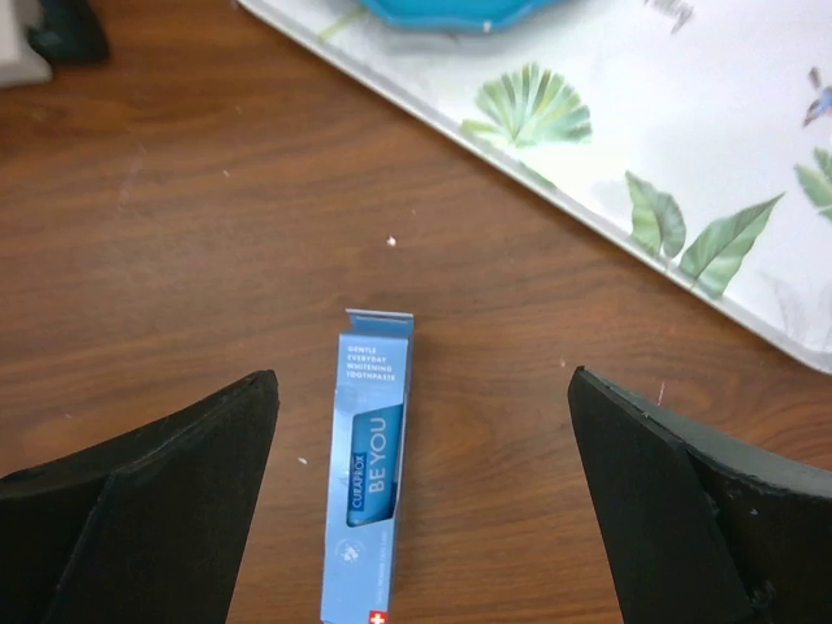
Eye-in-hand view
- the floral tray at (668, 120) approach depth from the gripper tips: 18.4 cm
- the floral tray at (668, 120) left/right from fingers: Right by 13.6 cm
